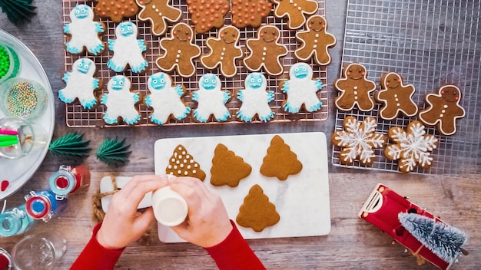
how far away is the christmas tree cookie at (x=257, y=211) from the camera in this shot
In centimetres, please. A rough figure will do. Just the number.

116

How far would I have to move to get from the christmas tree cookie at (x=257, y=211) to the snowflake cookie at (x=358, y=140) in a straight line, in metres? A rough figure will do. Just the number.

0.21

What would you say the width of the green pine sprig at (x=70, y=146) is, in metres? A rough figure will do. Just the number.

0.04

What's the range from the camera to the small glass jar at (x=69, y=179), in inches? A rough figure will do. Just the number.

44

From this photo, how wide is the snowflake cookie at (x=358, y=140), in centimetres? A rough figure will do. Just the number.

9

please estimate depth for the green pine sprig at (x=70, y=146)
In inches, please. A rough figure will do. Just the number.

45

